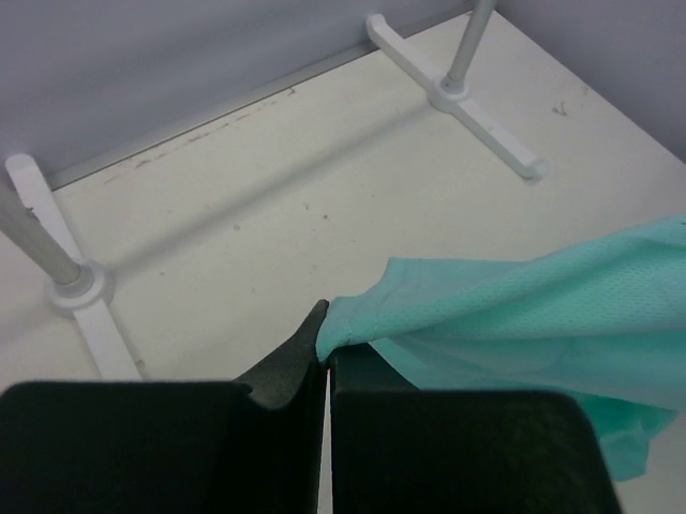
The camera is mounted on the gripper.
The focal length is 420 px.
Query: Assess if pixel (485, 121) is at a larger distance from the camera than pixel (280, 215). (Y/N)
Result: Y
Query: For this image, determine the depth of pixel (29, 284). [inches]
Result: about 17 in
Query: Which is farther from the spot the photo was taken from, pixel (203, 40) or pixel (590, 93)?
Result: pixel (590, 93)
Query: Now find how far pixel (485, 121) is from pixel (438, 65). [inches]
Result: about 6 in
